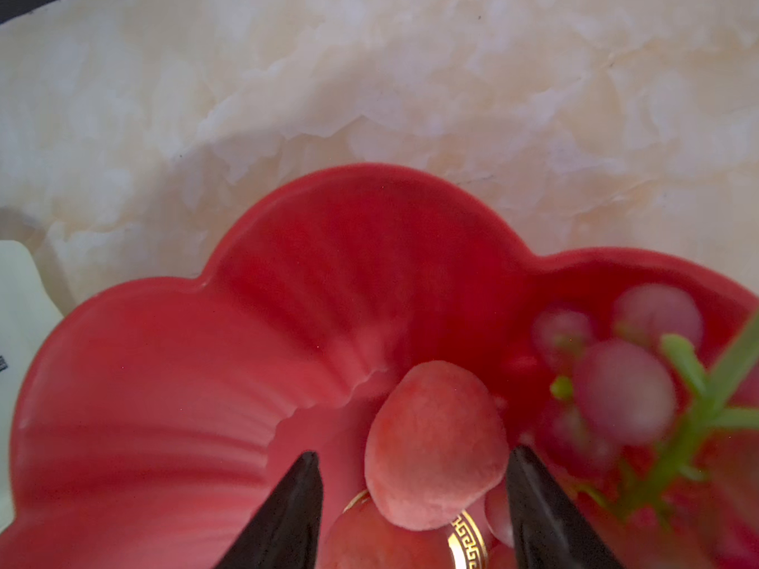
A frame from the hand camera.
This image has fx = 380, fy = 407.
Q: How far are the tips of the gripper jaws from the red fruit bowl at (154, 400)?
A: 8.7 cm
